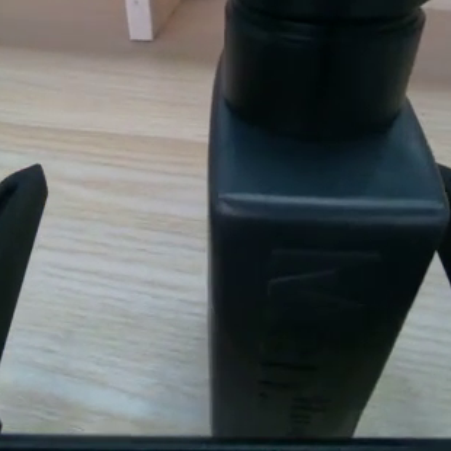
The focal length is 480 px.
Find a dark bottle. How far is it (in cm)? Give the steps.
Pixel: (332, 213)
Edge pixels: (208, 186), (441, 187)
Span in the image = √((441 - 208)² + (187 - 186)²) = 233 px
Real span ≈ 3.3 cm
Distance = focal length · real span / span in the image = 480 · 3.3 / 233 = 6.8 cm
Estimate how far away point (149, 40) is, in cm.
36.1
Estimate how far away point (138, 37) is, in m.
0.361
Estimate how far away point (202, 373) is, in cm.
16.4
